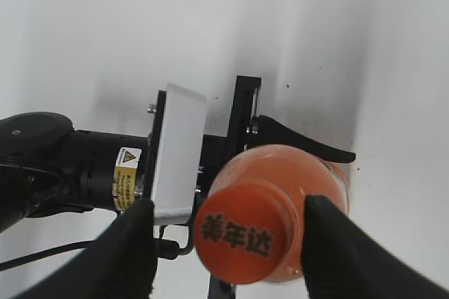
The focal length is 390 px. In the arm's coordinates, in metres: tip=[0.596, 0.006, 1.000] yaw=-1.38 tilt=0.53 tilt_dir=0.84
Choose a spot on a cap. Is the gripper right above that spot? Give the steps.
Cap: at (238, 237)
Going straight down, the gripper lands at: (230, 229)
Offset right in the image ≈ 0.004 m
Offset up in the image ≈ 0.000 m
Image right, in the arm's axes = (cos(yaw), sin(yaw)) = (cos(-1.38), sin(-1.38)) = (0.190, -0.982)
Image up, in the arm's axes = (-sin(yaw), cos(yaw)) = (0.982, 0.190)
Move = offset right · image right + offset up · image up = 0.004 · (0.190, -0.982) + 0.000 · (0.982, 0.190) = (0.001, -0.004) m
Goal = tip + move = (0.596, 0.006) + (0.001, -0.004) = (0.597, 0.002) m
Distance to move = √(0.001² + (-0.004)²) = 0.004 m
Lined up (within 0.02 m)? 0.004 < 0.02, so yes
